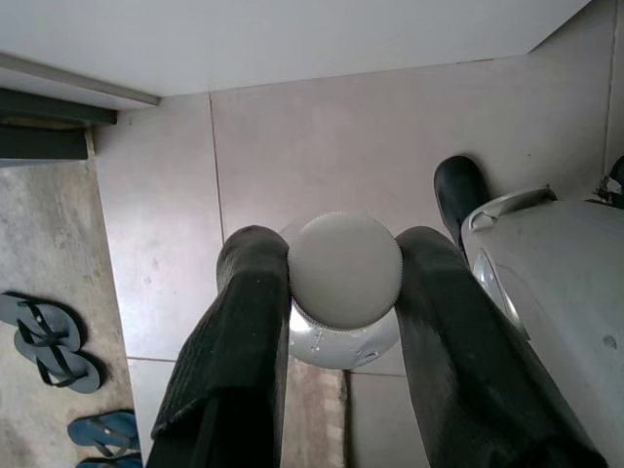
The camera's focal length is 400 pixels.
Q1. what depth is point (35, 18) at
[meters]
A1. 0.323 m

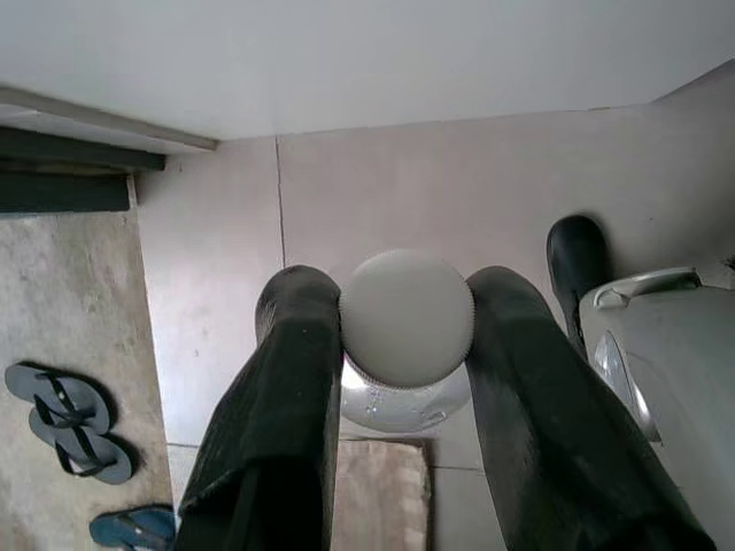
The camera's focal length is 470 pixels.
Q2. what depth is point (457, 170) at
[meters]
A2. 0.620 m

